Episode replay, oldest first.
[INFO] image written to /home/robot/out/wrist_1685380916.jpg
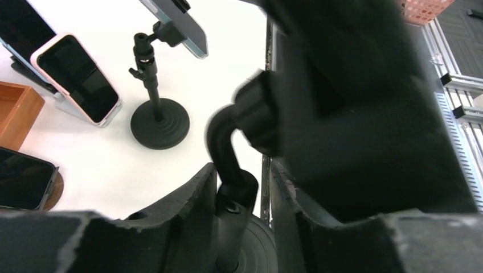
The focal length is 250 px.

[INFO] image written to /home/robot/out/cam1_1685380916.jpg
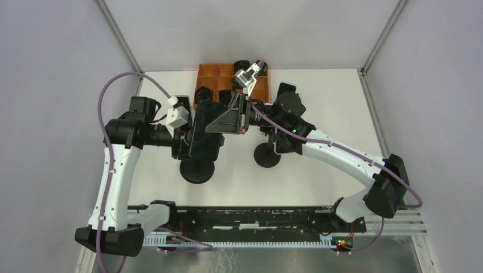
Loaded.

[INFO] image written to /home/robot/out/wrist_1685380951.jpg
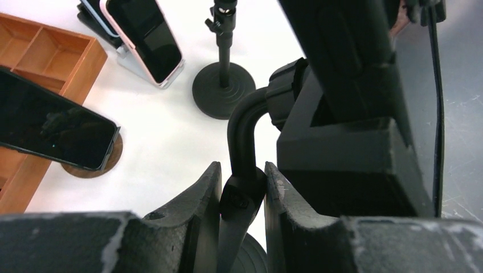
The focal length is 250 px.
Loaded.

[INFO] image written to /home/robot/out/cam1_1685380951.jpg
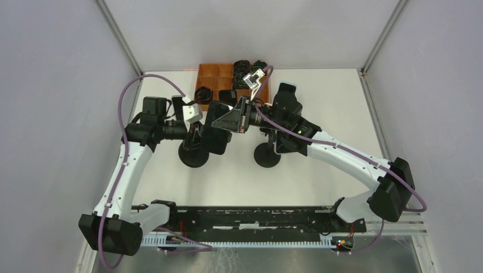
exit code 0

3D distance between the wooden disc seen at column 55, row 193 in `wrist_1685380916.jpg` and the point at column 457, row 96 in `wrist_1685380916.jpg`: 97 cm
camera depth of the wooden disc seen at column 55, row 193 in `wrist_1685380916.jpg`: 40 cm
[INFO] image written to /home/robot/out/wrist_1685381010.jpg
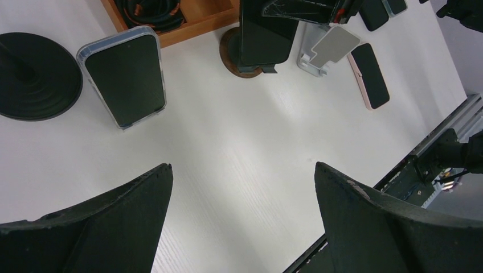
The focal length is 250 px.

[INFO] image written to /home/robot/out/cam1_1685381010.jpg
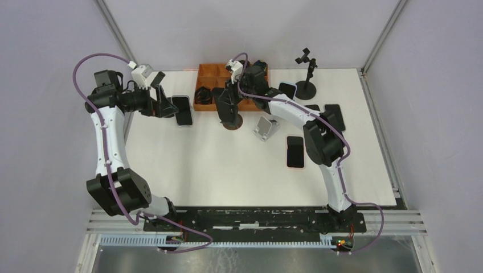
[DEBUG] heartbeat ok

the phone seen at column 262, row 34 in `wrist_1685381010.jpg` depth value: 33 cm
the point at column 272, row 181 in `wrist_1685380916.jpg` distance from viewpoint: 13 cm
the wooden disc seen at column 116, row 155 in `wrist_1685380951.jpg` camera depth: 38 cm
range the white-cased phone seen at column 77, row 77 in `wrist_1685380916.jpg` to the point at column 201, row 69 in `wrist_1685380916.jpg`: 26 cm
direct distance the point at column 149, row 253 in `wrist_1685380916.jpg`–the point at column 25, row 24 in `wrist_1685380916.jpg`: 53 cm
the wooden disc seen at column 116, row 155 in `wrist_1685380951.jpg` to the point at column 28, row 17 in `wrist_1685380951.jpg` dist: 34 cm
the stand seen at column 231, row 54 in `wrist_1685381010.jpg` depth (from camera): 42 cm
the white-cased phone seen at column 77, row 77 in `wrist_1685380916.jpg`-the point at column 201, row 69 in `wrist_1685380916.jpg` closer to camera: The white-cased phone seen at column 77, row 77 in `wrist_1685380916.jpg`
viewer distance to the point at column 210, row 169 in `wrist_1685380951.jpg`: 13 cm
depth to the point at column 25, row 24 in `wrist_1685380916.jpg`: 40 cm
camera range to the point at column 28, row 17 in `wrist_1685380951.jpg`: 46 cm
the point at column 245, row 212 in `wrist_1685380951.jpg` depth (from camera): 12 cm
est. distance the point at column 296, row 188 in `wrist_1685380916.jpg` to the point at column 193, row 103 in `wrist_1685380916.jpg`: 46 cm
